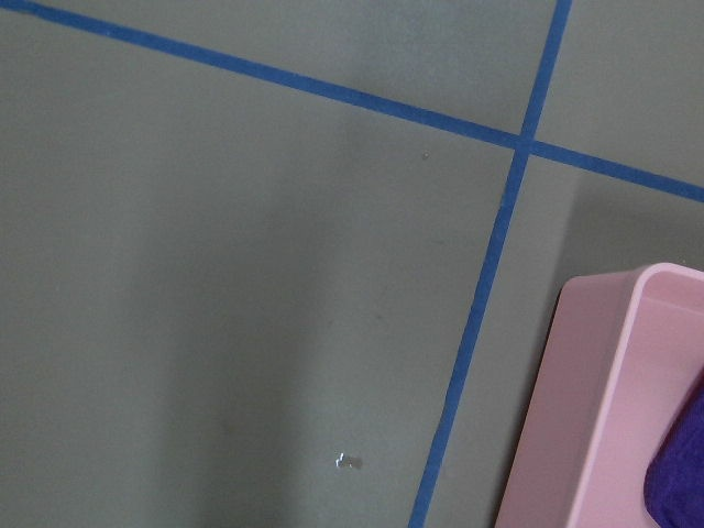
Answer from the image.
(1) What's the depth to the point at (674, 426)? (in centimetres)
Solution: 33.9 cm from the camera.
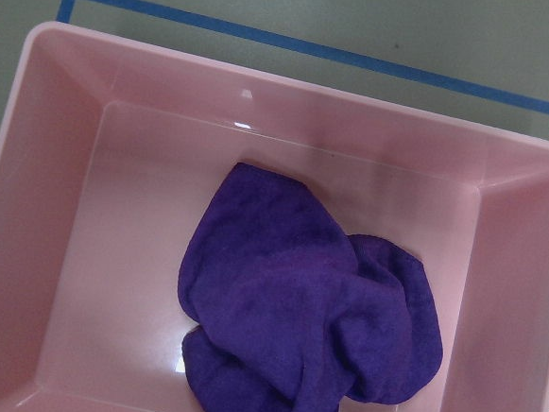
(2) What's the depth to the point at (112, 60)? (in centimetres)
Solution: 26.3 cm from the camera.
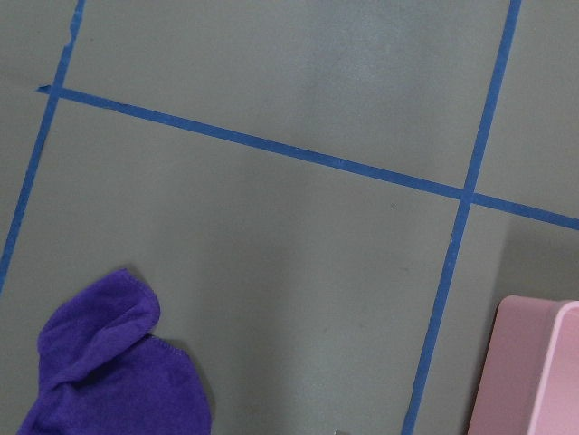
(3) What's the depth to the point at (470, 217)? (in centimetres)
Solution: 38.2 cm from the camera.
